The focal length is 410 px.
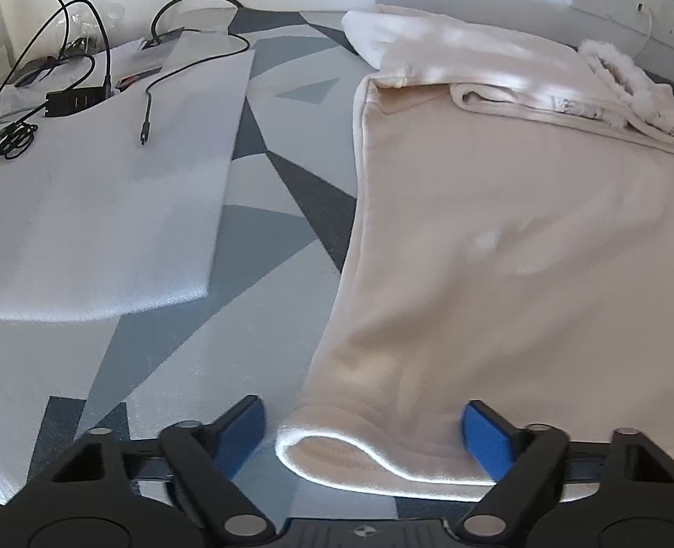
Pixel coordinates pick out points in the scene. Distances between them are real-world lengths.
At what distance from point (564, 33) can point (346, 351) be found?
1.975 feet

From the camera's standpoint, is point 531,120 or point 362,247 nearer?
point 362,247

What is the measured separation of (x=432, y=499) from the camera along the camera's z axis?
128 mm

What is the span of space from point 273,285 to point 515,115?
239mm

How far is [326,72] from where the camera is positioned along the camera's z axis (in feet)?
1.137

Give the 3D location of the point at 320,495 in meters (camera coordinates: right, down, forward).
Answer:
(-0.007, 0.082, 0.137)

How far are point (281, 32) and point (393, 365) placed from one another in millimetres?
435

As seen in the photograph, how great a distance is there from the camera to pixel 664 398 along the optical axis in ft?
0.488

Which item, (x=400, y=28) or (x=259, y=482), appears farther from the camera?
(x=400, y=28)

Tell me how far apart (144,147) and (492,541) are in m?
0.324

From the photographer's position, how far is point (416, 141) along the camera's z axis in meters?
0.263

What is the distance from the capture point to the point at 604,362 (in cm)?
16.3

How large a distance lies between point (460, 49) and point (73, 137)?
34.5 cm

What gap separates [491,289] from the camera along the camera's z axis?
18.7 centimetres

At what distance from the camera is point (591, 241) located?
208 mm

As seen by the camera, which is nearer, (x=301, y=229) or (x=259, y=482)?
(x=259, y=482)

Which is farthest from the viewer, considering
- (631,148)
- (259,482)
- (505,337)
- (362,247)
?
(631,148)

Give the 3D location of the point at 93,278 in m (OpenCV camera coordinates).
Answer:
(-0.139, 0.000, 0.204)

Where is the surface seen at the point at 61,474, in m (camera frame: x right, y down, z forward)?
(-0.064, 0.043, 0.069)

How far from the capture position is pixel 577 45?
47.5cm

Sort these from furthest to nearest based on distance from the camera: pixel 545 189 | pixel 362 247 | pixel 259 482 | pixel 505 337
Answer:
pixel 545 189 → pixel 362 247 → pixel 505 337 → pixel 259 482

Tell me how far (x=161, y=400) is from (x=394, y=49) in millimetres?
312

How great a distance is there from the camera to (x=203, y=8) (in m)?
0.470
